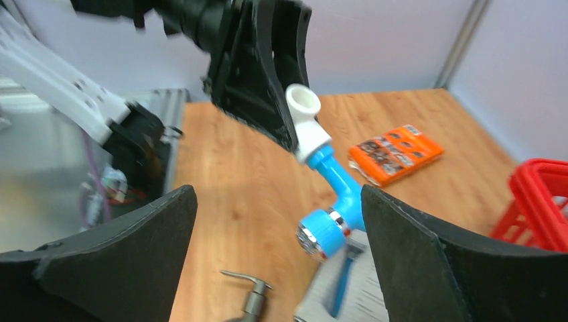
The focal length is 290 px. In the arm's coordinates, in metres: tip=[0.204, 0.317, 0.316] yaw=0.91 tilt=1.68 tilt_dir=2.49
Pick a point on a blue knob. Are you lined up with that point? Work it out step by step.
Blue knob: at (328, 231)
Where the gripper would land if lowered straight down: below the picture
Gap right in the picture ≈ 0.050 m
Gap up in the picture ≈ 0.031 m
Picture right, in the arm's axes = (cos(yaw), sin(yaw)) = (cos(0.91), sin(0.91)) = (0.614, 0.790)
Picture up, in the arm's axes = (-sin(yaw), cos(yaw)) = (-0.790, 0.614)
Move = gap right · picture right + gap up · picture up = 0.050 · (0.614, 0.790) + 0.031 · (-0.790, 0.614) = (0.006, 0.059) m
New position = tip + move = (0.204, 0.317) + (0.006, 0.059) = (0.210, 0.376) m
Length of the move = √(0.006² + 0.059²) = 0.059 m
Lined up (within 0.02 m)? 0.059 ≥ 0.02, so no
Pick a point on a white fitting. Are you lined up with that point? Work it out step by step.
White fitting: at (306, 121)
Where the gripper would land if lowered straight down: below the picture
Gap right in the picture ≈ 0.030 m
Gap up in the picture ≈ 0.108 m
Picture right, in the arm's axes = (cos(yaw), sin(yaw)) = (cos(0.91), sin(0.91)) = (0.614, 0.790)
Picture up, in the arm's axes = (-sin(yaw), cos(yaw)) = (-0.790, 0.614)
Move = gap right · picture right + gap up · picture up = 0.030 · (0.614, 0.790) + 0.108 · (-0.790, 0.614) = (-0.067, 0.090) m
New position = tip + move = (0.204, 0.317) + (-0.067, 0.090) = (0.137, 0.407) m
Length of the move = √((-0.067)² + 0.090²) = 0.112 m
Lined up (within 0.02 m)? 0.112 ≥ 0.02, so no
